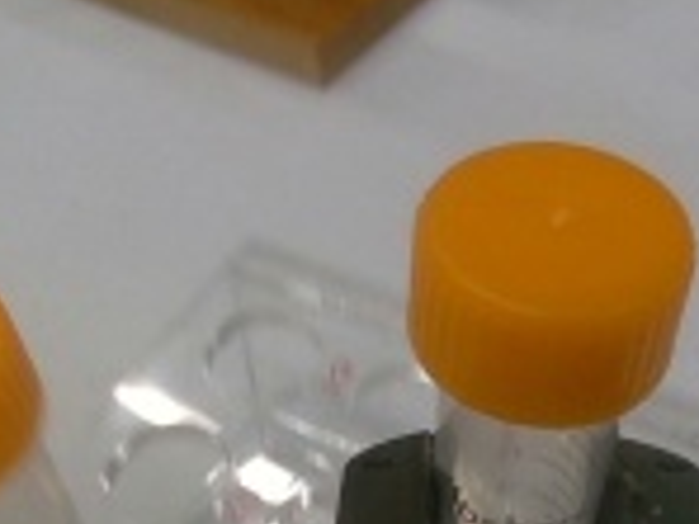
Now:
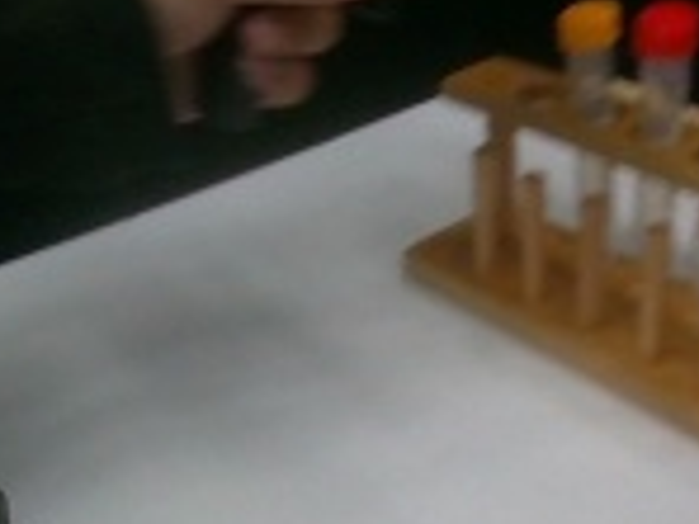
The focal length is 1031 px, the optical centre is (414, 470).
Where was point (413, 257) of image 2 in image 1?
out of view
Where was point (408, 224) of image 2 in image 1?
out of view
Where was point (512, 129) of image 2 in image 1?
out of view
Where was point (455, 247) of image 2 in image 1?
out of view
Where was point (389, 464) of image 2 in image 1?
out of view
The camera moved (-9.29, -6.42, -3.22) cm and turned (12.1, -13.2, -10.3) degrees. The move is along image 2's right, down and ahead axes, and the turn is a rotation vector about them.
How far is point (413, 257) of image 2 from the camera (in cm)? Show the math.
Same point in image 1: out of view, so can't triangulate
Depth by eye: about 46.9 cm
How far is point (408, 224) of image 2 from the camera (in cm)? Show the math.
Same point in image 1: out of view, so can't triangulate
Depth by eye: about 51.8 cm
